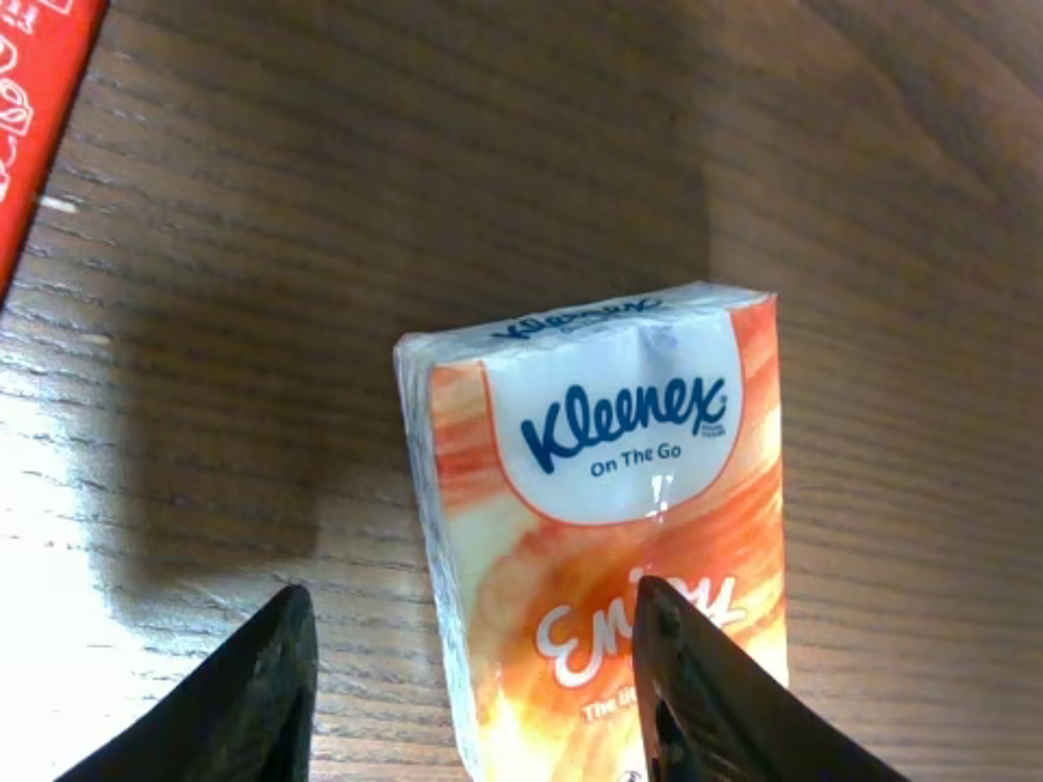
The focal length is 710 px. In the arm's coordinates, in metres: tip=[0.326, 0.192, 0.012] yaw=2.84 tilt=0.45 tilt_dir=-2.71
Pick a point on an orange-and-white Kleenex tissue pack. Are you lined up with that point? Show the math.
Orange-and-white Kleenex tissue pack: pixel (592, 411)
Spot straight below the gripper: (461, 646)
Gap right in the picture ≈ 0.014 m
Gap up in the picture ≈ 0.033 m
Picture right, in the arm's axes = (cos(yaw), sin(yaw)) = (cos(2.84), sin(2.84)) = (-0.955, 0.297)
Picture up, in the arm's axes = (-sin(yaw), cos(yaw)) = (-0.297, -0.955)
Move = gap right × picture right + gap up × picture up = 0.014 × (-0.955, 0.297) + 0.033 × (-0.297, -0.955) = (-0.023, -0.027) m
Goal = tip + move = (0.326, 0.192) + (-0.023, -0.027) = (0.303, 0.165) m
Length of the move = √((-0.023)² + (-0.027)²) = 0.035 m
Lined up (within 0.02 m)? 0.035 ≥ 0.02, so no
